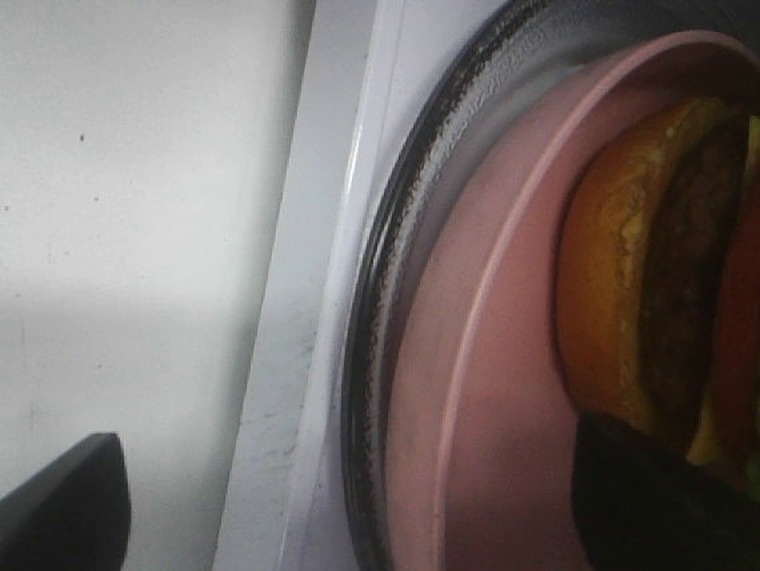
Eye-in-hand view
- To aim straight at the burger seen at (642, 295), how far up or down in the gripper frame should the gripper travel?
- up: 0.8 cm
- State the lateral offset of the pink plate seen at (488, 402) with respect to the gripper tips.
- right: 4.4 cm
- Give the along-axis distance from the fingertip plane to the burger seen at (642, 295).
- approx. 6.6 cm
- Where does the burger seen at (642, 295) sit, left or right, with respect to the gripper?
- right
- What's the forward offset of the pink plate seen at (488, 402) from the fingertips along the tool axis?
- approx. 6.8 cm
